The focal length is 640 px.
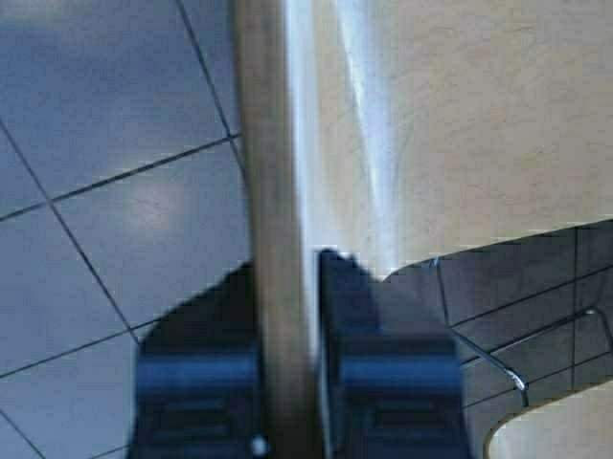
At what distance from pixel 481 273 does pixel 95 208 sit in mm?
628

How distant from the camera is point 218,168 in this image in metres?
0.93

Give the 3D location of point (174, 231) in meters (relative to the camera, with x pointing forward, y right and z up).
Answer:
(0.970, -0.204, 0.024)

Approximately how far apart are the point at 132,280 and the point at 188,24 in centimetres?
40.5

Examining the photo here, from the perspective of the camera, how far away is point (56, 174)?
2.918 ft

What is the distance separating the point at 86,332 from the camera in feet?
3.35

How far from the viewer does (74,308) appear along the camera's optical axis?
1.00m

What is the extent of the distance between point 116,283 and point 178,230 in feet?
0.44

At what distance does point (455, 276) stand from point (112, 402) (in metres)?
0.60

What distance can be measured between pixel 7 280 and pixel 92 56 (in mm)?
371

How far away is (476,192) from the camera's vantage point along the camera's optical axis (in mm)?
438

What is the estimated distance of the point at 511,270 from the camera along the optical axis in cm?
108.6

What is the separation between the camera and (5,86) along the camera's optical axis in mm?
811

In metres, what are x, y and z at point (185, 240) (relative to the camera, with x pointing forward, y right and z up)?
(0.981, -0.190, 0.011)

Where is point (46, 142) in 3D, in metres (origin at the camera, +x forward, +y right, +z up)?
(0.861, -0.355, 0.143)

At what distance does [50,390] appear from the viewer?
0.99 meters

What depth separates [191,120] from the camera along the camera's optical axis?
0.89 metres

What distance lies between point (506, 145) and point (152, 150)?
0.59 m
